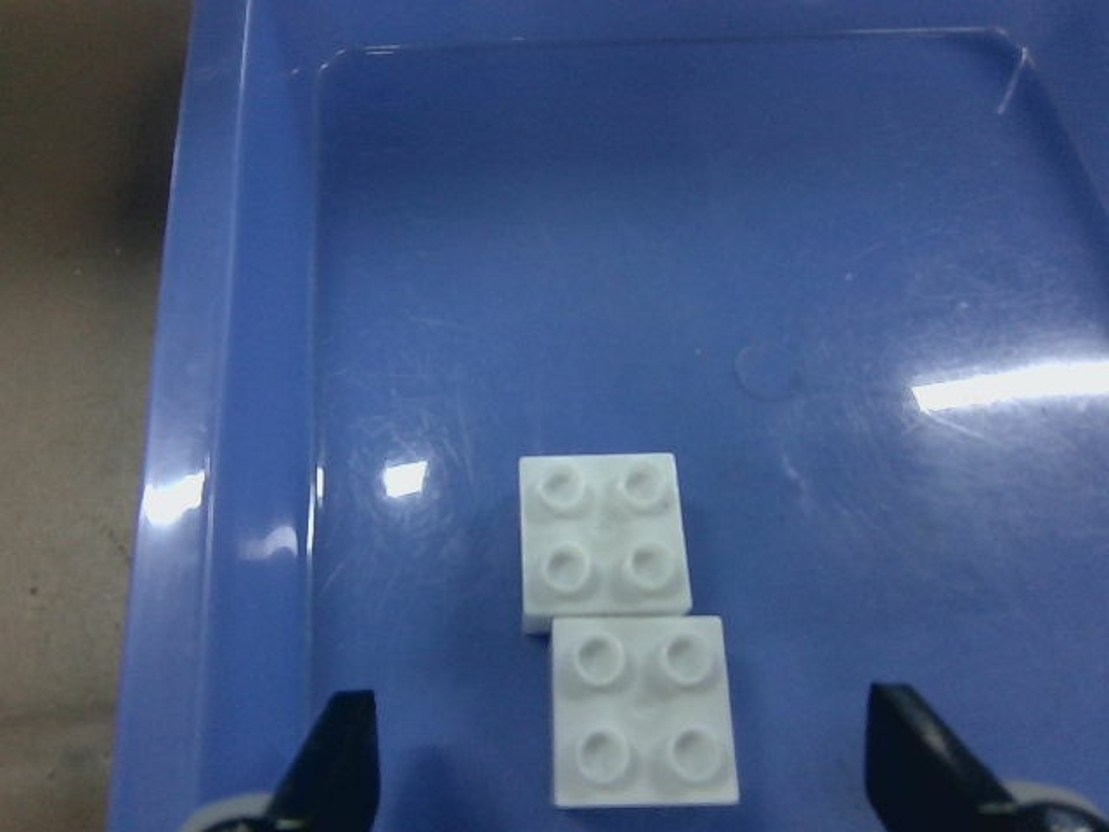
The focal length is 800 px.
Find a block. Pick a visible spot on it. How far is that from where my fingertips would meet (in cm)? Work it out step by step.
Where the fingertips would meet: pixel (618, 712), depth ≈ 16.0 cm
Block: pixel (642, 720), depth ≈ 14.1 cm
Forward = object depth - fingertip depth = 14.1 - 16.0 = -1.9 cm
Right of the fingertips ≈ 0.3 cm
Down from the fingertips ≈ -0.5 cm
Total distance = √(forward² + right² + down²) = √((-1.9)² + 0.3² + (-0.5)²) = 2.0 cm
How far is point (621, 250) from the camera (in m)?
0.208
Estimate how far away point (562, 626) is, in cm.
14.8
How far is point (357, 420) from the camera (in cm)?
18.4
